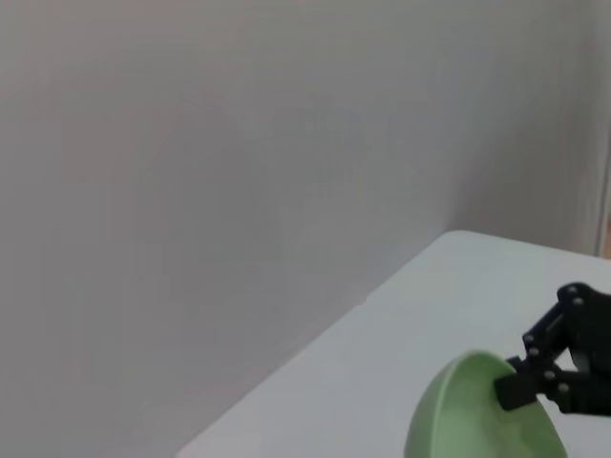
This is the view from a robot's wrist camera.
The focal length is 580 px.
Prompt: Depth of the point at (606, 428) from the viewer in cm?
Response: 56.2

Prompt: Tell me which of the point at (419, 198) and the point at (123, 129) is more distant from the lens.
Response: point at (419, 198)

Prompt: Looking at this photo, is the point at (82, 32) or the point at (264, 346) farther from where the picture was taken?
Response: point at (264, 346)

